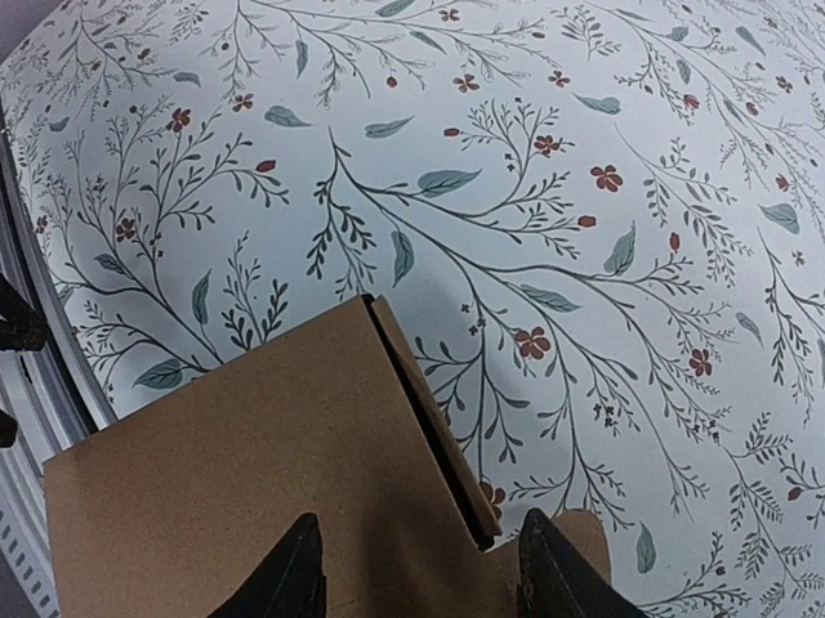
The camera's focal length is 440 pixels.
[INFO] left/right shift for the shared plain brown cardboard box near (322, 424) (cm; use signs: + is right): -2.9
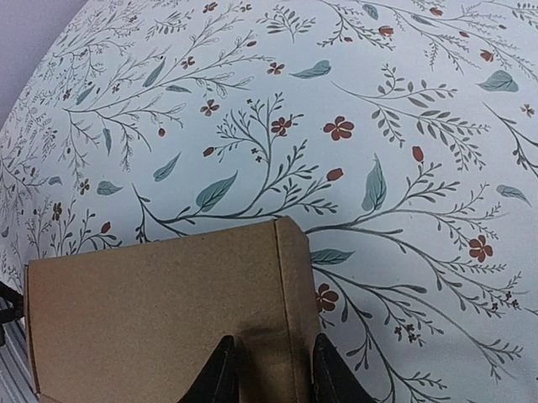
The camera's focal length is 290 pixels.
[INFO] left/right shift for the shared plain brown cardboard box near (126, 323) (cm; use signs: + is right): -6.6
